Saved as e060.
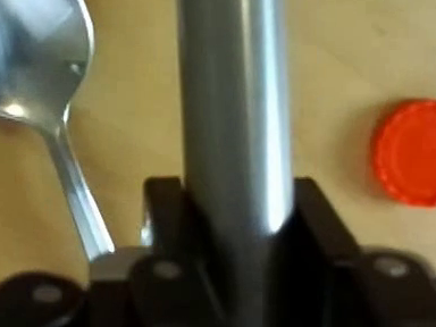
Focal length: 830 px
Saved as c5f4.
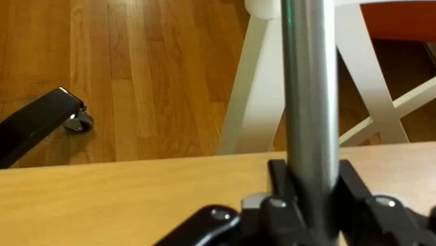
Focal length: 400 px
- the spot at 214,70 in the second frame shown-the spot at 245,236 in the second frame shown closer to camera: The spot at 245,236 in the second frame shown.
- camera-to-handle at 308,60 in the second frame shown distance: 14 centimetres.
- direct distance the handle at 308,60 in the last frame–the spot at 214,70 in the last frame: 115 centimetres.
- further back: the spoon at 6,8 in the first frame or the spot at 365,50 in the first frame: The spot at 365,50 in the first frame.
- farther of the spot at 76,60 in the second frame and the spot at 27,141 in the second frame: The spot at 76,60 in the second frame.
